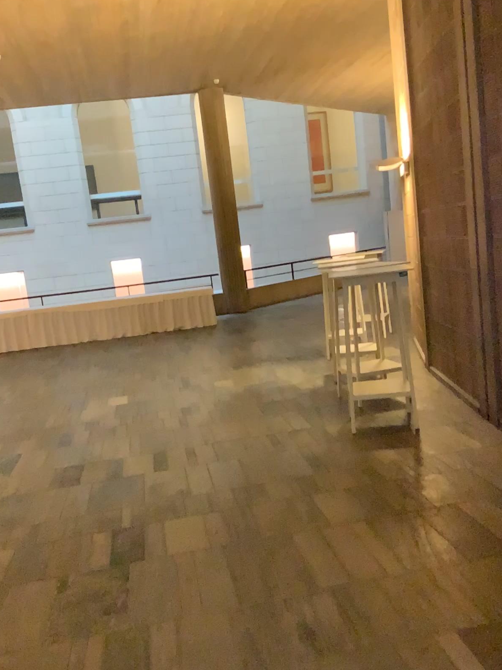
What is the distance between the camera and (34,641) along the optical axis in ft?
8.81

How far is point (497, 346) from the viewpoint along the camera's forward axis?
4.69 metres

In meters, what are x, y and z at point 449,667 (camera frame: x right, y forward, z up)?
(0.67, 2.24, -1.11)

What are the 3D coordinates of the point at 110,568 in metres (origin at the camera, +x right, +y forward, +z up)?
(-0.68, 3.25, -1.14)

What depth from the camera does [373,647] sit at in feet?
7.84

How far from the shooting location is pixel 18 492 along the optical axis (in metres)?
4.53

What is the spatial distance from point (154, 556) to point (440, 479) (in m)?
1.69

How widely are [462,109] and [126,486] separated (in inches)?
137

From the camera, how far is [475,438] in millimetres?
4556

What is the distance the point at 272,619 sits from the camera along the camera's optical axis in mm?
2649

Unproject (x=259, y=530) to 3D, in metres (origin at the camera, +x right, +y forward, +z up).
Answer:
(0.05, 3.50, -1.02)

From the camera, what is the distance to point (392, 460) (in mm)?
4302

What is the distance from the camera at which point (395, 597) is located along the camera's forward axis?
271 centimetres

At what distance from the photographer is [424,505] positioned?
11.7 feet
